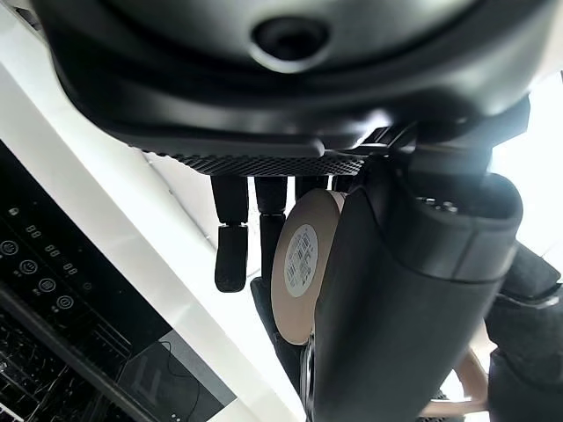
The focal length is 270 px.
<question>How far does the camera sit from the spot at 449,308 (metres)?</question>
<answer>Roughly 0.058 m.</answer>
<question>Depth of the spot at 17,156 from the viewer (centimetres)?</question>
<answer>Around 24.5 cm.</answer>
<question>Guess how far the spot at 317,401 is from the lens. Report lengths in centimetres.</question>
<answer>Depth: 8.5 cm.</answer>
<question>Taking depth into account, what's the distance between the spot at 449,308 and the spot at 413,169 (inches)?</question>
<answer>approx 1.2 in</answer>
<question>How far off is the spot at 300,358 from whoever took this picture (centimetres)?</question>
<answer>That's 12.4 cm.</answer>
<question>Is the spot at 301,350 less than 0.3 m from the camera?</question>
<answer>yes</answer>
